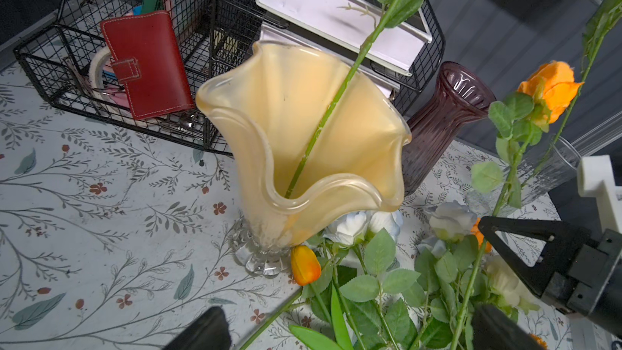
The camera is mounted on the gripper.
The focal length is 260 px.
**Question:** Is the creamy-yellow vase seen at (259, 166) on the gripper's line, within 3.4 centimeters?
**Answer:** No.

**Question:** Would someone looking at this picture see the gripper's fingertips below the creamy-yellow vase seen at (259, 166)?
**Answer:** Yes.

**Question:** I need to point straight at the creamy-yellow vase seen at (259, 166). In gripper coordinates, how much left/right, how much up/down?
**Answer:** 49 millimeters left / 27 millimeters up.

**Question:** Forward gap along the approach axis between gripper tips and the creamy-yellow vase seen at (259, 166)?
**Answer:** Roughly 65 millimeters.

